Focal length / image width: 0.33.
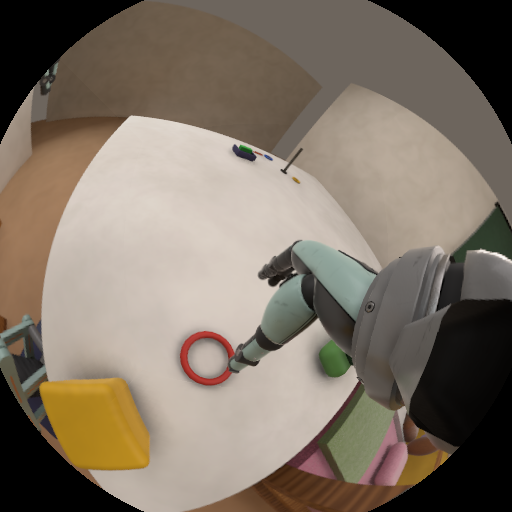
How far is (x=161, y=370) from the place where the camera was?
6.97 inches

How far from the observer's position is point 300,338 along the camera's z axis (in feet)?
1.13

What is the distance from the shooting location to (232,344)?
0.26 m

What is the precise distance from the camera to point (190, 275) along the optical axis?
0.30m

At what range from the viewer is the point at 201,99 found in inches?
95.35

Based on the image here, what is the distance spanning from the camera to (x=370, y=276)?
6.3 cm

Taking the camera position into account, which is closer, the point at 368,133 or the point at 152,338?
the point at 152,338

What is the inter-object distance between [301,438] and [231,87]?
4714 mm

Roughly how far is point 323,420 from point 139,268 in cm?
50.2

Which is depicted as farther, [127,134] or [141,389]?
[127,134]

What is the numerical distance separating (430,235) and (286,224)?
6.396 feet

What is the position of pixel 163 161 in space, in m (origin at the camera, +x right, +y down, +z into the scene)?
(-0.314, -0.321, 0.449)

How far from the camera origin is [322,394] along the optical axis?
0.27m

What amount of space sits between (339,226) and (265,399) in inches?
42.43

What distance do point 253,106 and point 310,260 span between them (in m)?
4.68

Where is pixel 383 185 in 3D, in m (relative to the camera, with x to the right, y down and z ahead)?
(1.615, -0.893, 1.571)

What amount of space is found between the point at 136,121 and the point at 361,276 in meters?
1.11

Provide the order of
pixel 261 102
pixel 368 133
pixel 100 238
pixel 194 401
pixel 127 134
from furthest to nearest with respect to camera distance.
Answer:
pixel 261 102
pixel 368 133
pixel 127 134
pixel 100 238
pixel 194 401

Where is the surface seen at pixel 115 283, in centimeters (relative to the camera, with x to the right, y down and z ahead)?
(-23.0, 4.5, 20.6)

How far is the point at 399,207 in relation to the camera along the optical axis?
144.9 centimetres

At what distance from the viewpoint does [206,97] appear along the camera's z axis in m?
2.42

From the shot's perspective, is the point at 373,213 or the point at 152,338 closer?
the point at 152,338

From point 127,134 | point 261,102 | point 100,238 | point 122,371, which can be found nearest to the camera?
point 122,371
